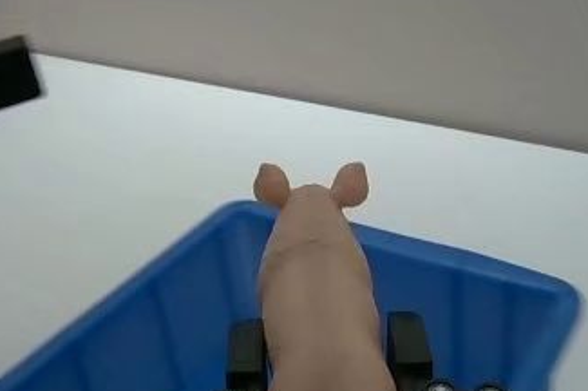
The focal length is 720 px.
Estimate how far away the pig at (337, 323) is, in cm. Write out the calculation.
Physical span ≈ 2.5 cm
Edges: (264, 327), (380, 321)
Span in pixels = √((380 - 264)² + (327 - 321)²) = 116 px
Depth = focal length · physical span / span in pixels = 720 · 2.5 / 116 = 15.5 cm
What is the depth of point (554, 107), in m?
0.533
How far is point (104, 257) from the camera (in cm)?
47.1
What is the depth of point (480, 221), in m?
0.460
